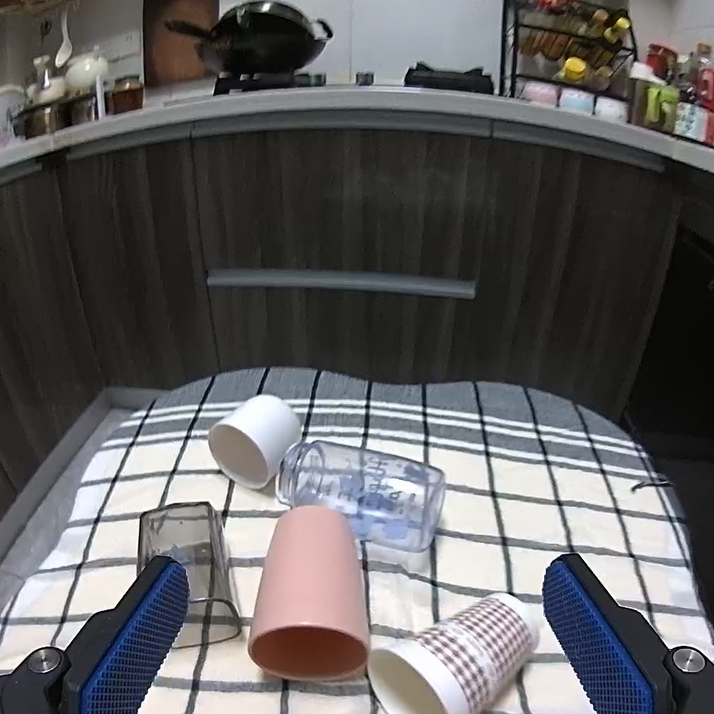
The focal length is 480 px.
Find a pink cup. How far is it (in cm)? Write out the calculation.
Pixel: (308, 639)
Endpoints: (257, 593), (363, 593)
Size in the image = 363 - 257 = 106 px
Actual size ≈ 6.5 cm
Distance = focal length × actual size / size in the image = 480 × 6.5 / 106 = 29.4 cm
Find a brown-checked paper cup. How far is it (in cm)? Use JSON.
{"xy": [437, 677], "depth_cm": 22.1}
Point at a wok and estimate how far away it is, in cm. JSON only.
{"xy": [256, 37], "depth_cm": 78.2}
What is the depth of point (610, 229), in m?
0.820
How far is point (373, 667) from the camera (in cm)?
26.4
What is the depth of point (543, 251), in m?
0.880
